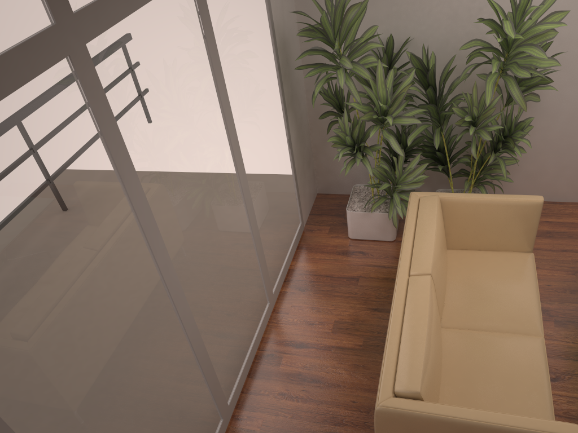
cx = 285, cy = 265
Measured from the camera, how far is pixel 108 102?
6.10ft

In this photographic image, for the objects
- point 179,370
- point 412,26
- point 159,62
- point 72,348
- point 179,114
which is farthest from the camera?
point 412,26

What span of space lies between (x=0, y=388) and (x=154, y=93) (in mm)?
1324

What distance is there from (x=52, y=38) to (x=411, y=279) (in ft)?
6.89

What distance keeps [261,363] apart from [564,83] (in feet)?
10.2

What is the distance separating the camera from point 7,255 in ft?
4.87

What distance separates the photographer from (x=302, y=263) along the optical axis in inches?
171

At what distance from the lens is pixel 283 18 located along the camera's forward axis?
3.71m

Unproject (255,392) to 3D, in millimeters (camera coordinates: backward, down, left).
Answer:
(-3410, 876, 206)

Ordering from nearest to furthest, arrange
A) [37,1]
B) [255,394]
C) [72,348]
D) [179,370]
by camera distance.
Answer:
[37,1]
[72,348]
[179,370]
[255,394]

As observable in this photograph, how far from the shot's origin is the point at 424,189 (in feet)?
15.6

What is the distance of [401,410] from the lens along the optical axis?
2.28 metres

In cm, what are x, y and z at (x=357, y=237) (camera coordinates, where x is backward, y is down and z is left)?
(-445, -24, -64)

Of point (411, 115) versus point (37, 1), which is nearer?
point (37, 1)

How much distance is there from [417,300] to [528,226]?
122 centimetres

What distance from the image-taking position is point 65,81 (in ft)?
5.44

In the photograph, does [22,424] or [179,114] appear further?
[179,114]

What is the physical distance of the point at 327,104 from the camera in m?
3.94

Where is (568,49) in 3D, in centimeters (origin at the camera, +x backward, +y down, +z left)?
(-363, -157, -206)

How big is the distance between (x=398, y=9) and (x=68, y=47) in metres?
2.89

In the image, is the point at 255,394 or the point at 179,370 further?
the point at 255,394

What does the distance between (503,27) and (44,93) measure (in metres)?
2.57

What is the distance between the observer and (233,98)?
2943mm
